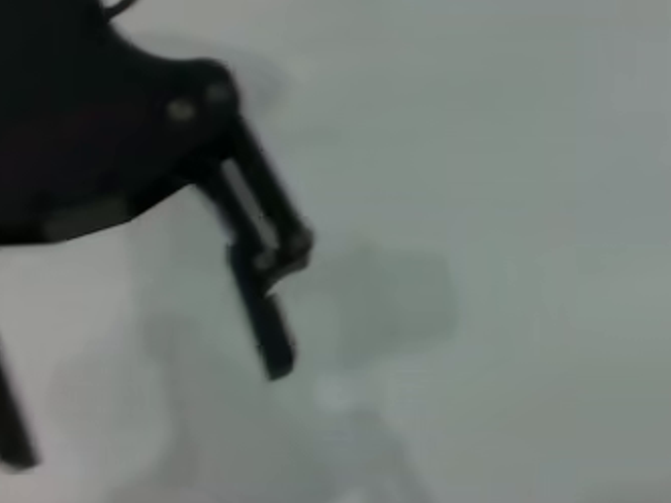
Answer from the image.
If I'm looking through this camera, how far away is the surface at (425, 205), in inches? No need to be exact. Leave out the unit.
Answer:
20
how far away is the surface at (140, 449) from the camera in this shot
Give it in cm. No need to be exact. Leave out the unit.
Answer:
42
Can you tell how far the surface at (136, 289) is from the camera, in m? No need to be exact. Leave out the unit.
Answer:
0.48
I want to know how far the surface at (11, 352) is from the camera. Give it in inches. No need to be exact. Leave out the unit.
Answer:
18
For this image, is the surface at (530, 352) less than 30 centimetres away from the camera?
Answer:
nope
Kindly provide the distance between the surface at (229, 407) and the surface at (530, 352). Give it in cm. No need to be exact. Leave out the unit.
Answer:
11
